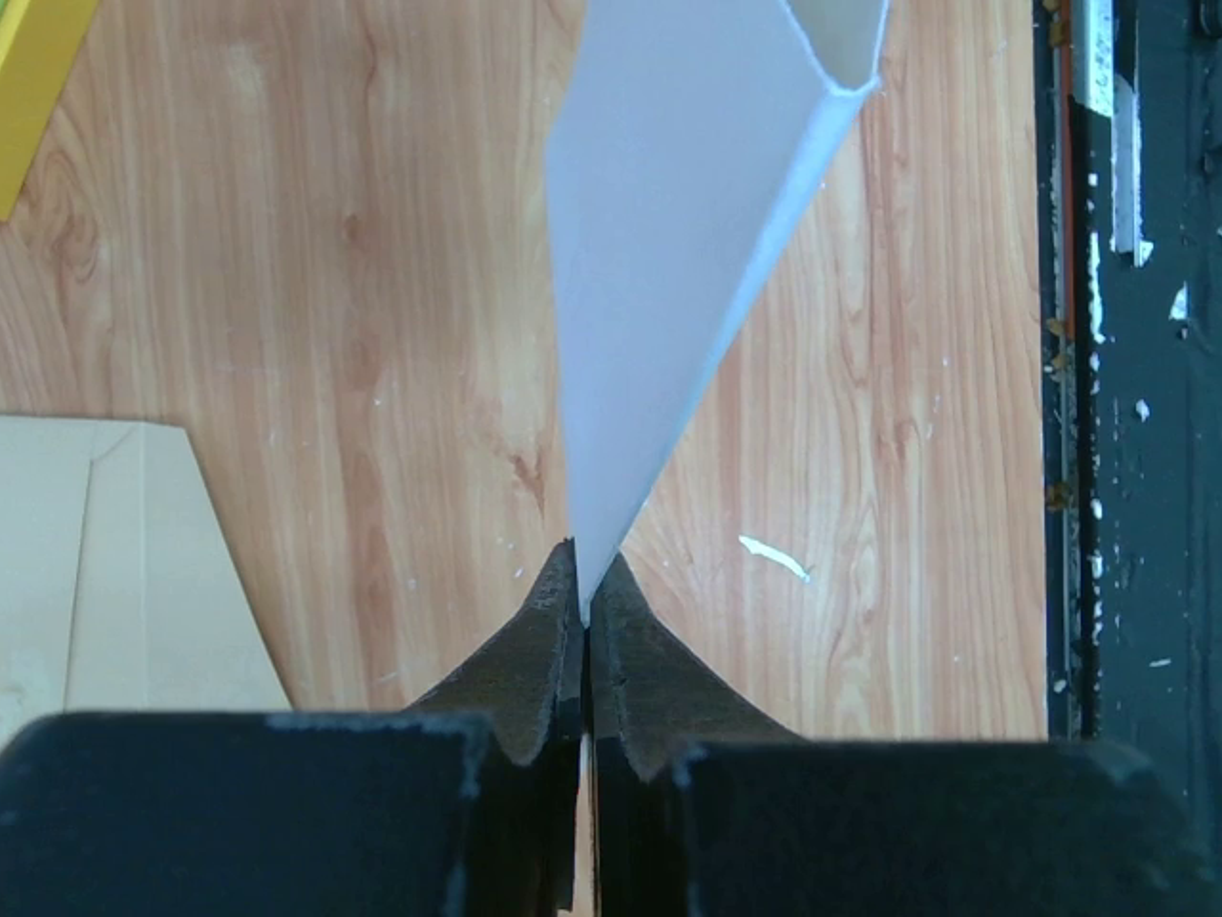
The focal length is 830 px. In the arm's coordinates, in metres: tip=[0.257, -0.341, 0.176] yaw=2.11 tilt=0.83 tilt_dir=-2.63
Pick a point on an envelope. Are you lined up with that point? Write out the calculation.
Envelope: pixel (37, 593)
Where the gripper would land if lowered vertically: (577, 487)
Offset right in the picture ≈ -0.199 m
Offset up in the picture ≈ -0.040 m
Picture right, in the arm's axes = (cos(yaw), sin(yaw)) = (cos(2.11), sin(2.11)) = (-0.513, 0.858)
Picture up, in the arm's axes = (-sin(yaw), cos(yaw)) = (-0.858, -0.513)
Move = offset right × picture right + offset up × picture up = -0.199 × (-0.513, 0.858) + (-0.040) × (-0.858, -0.513) = (0.136, -0.150) m
Target = tip + move = (0.257, -0.341) + (0.136, -0.150) = (0.393, -0.491) m
Distance to move = √(0.136² + (-0.150)²) = 0.202 m
Lined up (within 0.02 m)? 0.202 ≥ 0.02, so no
